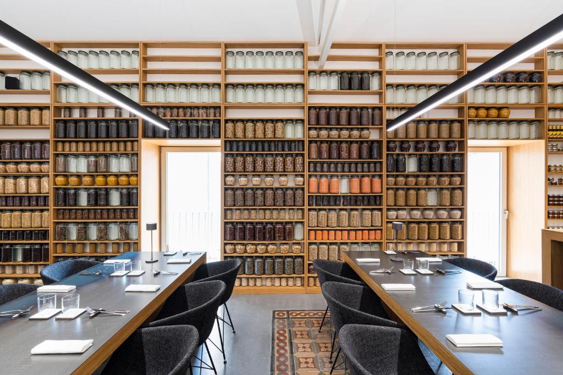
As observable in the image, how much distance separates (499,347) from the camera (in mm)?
1404

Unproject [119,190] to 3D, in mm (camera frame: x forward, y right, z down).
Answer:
(4520, -2304, 39)

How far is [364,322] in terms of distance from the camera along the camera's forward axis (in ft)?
6.25

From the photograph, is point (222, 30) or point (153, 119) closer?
point (153, 119)

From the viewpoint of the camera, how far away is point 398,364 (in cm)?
171

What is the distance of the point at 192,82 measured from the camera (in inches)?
177

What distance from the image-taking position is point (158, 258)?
10.9 ft

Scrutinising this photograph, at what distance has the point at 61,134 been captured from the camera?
14.4 ft

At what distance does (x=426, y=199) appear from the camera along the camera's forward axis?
14.8 ft

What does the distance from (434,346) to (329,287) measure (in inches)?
38.1

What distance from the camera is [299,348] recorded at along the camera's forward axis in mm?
2869

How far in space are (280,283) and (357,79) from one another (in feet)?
10.2

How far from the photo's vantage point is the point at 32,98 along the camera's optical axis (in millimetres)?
4617

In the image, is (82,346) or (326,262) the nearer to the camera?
(82,346)

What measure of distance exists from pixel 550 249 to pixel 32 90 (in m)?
6.90

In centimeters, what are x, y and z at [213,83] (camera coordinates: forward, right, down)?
(448, -96, -146)

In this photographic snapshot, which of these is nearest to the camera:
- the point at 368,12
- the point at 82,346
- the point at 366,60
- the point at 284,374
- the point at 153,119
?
the point at 82,346

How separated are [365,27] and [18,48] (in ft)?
12.7

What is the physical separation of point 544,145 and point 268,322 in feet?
14.7

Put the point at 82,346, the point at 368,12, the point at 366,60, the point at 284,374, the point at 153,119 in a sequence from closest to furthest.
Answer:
the point at 82,346 < the point at 284,374 < the point at 153,119 < the point at 368,12 < the point at 366,60

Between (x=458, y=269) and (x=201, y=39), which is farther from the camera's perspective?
(x=201, y=39)

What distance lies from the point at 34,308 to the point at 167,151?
11.5 feet

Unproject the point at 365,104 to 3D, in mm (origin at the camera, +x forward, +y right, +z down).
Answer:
(4500, 1191, -1172)
